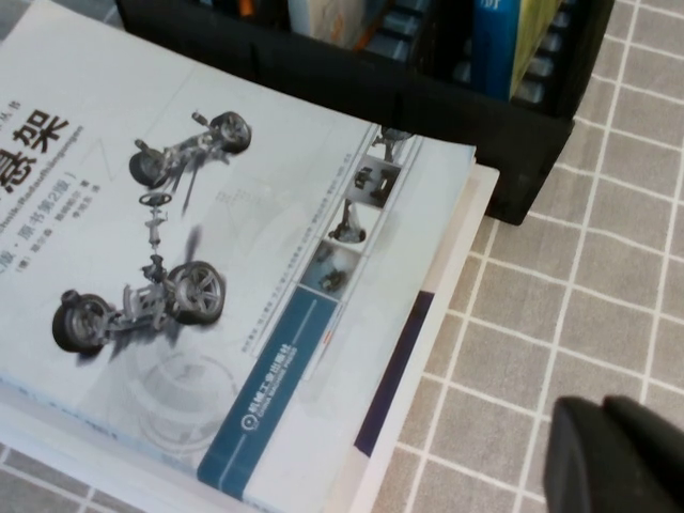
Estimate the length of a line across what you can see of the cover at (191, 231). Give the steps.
True span ≈ 19.6 cm
Endpoints: (120, 440), (244, 81)
Span in pixels = √((244 - 120)² + (440 - 81)²) = 380 px
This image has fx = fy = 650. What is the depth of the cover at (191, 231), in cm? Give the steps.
Depth = focal length × true span / span in pixels = 650 × 19.6 / 380 = 33.5 cm
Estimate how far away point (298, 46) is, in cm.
33.1
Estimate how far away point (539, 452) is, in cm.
33.1
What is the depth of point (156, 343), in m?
0.289
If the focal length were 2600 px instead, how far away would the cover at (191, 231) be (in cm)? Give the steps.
Depth = focal length × true span / span in pixels = 2600 × 19.6 / 380 = 134.1 cm
